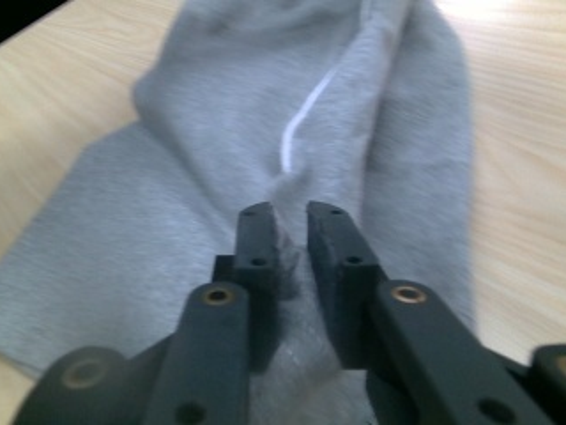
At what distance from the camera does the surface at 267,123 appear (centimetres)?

Its depth is about 21.8 cm.

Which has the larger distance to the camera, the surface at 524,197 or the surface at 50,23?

The surface at 50,23 sits farther back.

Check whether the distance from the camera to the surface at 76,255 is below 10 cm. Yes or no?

no

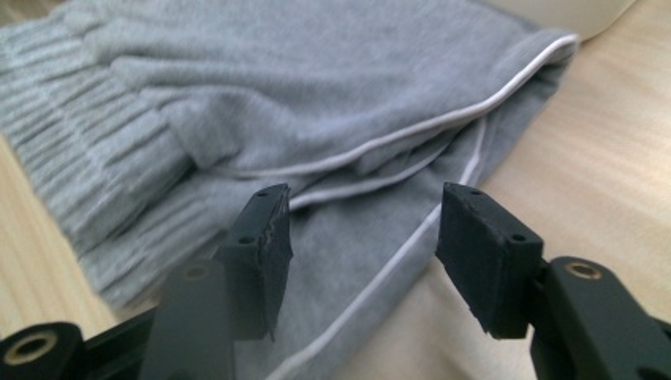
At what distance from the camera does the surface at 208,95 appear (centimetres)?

Its depth is about 10.9 cm.

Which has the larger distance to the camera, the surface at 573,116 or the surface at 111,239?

The surface at 573,116 sits farther back.

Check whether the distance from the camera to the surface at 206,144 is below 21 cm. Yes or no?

yes

